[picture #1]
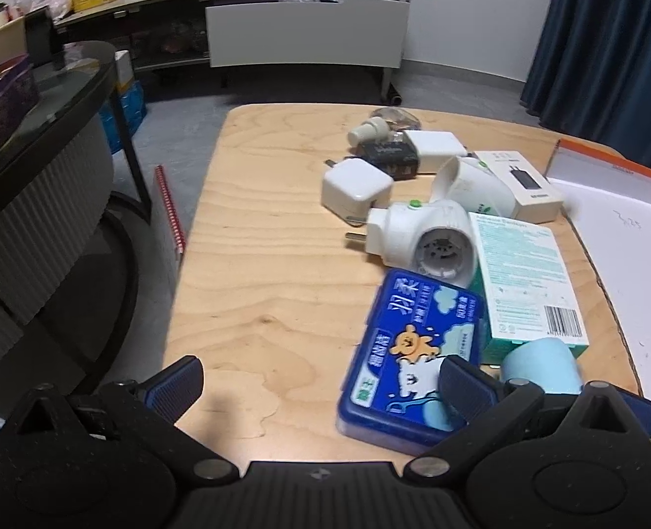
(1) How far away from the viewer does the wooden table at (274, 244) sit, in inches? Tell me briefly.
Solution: Roughly 9.4 in.
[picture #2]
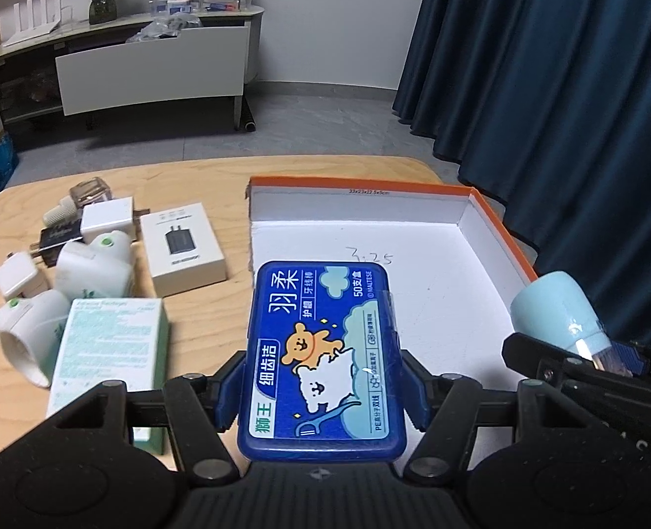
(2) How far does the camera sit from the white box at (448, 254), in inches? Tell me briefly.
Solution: That's 12.8 in.
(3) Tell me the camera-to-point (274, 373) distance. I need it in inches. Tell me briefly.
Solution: It's 4.5 in away.
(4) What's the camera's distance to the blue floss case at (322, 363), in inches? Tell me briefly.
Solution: About 4.6 in.
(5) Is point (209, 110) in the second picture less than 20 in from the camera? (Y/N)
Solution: N
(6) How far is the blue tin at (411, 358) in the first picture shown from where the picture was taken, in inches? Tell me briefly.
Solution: It's roughly 6.1 in from the lens.
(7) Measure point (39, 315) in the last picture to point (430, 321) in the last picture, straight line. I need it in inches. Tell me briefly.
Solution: 10.8 in or so.
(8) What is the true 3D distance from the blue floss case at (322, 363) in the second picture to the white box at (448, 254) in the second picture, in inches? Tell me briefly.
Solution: It's about 9.4 in.
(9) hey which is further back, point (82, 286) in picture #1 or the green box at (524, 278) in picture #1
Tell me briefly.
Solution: Point (82, 286) in picture #1, it's more distant.
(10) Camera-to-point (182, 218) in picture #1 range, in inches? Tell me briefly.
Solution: 31.0 in.
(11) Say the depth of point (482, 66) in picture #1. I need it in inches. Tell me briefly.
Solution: Close to 55.4 in.
